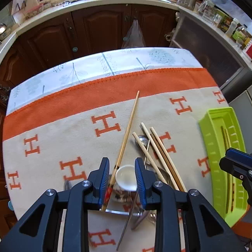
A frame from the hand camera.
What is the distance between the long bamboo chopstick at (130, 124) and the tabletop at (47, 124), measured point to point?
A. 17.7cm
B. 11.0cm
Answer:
A. 17.7cm
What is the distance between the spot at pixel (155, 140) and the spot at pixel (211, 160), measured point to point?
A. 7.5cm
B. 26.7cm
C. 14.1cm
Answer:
C. 14.1cm
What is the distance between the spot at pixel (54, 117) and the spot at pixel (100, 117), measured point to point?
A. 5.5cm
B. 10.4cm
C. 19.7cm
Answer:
B. 10.4cm
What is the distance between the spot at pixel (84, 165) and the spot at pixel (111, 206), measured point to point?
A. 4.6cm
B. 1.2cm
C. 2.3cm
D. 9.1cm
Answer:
D. 9.1cm
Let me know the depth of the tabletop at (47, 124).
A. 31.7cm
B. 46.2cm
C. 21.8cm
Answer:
C. 21.8cm
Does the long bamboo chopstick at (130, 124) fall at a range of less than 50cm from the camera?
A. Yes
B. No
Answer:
A. Yes
